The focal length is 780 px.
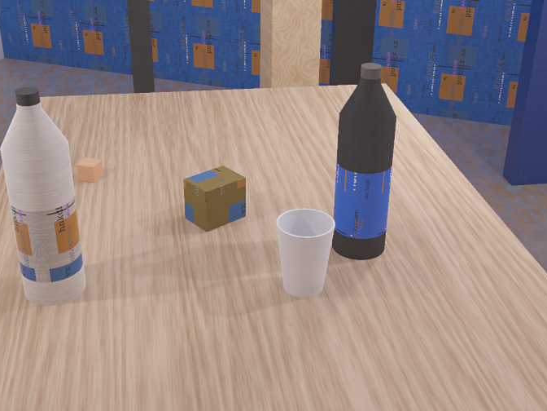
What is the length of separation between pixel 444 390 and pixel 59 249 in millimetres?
559

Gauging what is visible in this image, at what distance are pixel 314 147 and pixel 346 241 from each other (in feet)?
1.44

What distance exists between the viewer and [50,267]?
111.2 cm

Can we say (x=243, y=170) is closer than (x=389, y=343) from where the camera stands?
No

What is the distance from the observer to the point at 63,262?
1.12 meters

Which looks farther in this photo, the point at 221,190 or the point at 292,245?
the point at 221,190

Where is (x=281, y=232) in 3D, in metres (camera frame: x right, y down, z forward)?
(0.011, 0.038, 1.118)

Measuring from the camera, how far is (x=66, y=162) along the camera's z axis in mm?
1070

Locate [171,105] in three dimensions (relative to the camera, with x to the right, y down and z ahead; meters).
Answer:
(-0.241, -0.236, 1.849)

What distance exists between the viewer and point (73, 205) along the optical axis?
3.634 ft

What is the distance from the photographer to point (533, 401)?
96.9 cm

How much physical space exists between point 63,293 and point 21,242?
9.7cm

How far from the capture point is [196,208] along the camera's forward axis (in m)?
1.33

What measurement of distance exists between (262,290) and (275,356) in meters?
0.16

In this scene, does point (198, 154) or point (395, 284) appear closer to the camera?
point (395, 284)

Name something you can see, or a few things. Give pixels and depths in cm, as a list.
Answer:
- block (89, 170): 147.7 cm
- bottle (42, 204): 106.5 cm
- box (215, 198): 131.4 cm
- cup (304, 250): 111.3 cm

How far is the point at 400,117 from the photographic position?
1804 millimetres

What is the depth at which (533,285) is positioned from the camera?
3.926ft
